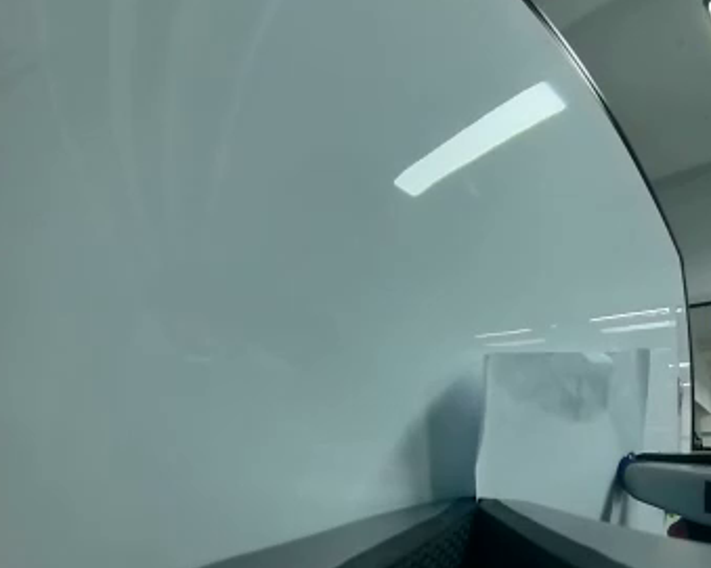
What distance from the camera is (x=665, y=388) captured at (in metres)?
0.230

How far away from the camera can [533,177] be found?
15.6 cm

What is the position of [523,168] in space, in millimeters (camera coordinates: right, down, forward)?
(84, -66, 153)

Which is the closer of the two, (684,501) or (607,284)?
(684,501)

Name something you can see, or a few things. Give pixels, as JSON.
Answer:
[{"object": "paper", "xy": [561, 416]}]

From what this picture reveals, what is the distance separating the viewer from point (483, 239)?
12.3 centimetres

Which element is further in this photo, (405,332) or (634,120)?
(634,120)

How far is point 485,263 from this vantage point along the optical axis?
4.74 inches

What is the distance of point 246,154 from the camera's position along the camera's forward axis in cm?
8.9

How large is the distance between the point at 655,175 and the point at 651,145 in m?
0.371

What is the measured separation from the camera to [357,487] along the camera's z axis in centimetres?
7.7

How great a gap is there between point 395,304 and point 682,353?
548mm

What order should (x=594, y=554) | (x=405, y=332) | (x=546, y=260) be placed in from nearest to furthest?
(x=594, y=554) → (x=405, y=332) → (x=546, y=260)

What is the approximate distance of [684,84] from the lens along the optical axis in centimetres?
122.0

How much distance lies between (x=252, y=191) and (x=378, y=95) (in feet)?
0.204

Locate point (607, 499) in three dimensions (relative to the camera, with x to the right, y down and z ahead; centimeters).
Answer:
(15.0, 13.7, 12.5)

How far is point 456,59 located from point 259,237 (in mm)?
139

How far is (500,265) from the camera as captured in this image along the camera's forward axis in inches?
4.90
